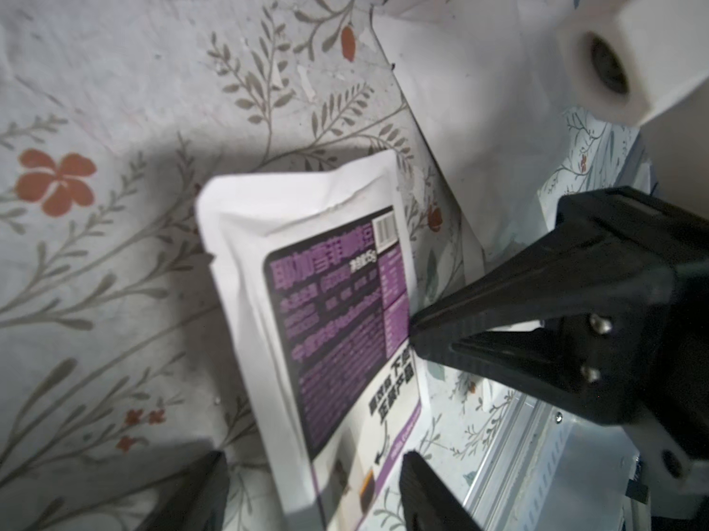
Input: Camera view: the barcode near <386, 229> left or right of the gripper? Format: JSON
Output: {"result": "right"}
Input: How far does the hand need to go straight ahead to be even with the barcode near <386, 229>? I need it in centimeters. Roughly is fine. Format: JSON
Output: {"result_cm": 6}
